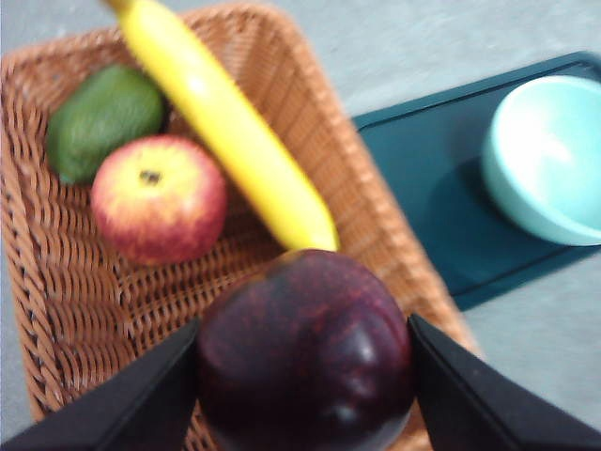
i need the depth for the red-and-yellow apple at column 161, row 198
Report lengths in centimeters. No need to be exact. about 21 cm
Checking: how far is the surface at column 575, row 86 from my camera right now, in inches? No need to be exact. about 12 in
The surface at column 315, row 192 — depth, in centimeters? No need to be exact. about 26 cm
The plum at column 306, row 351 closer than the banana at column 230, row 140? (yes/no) yes
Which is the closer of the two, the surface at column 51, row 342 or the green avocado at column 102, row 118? the surface at column 51, row 342
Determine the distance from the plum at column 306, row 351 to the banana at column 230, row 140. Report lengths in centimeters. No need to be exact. about 19 cm
